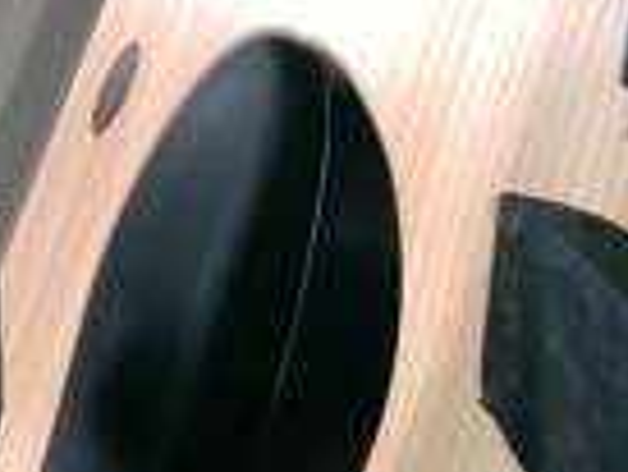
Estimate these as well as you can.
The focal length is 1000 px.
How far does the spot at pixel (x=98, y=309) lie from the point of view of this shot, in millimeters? about 95 mm
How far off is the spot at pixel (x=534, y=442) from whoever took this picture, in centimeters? about 9.8 cm
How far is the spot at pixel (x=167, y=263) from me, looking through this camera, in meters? about 0.099 m
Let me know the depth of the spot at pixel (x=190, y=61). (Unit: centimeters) about 41.0 cm
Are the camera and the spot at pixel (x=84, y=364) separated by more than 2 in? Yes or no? yes
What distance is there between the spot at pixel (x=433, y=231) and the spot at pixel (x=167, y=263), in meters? about 0.147 m
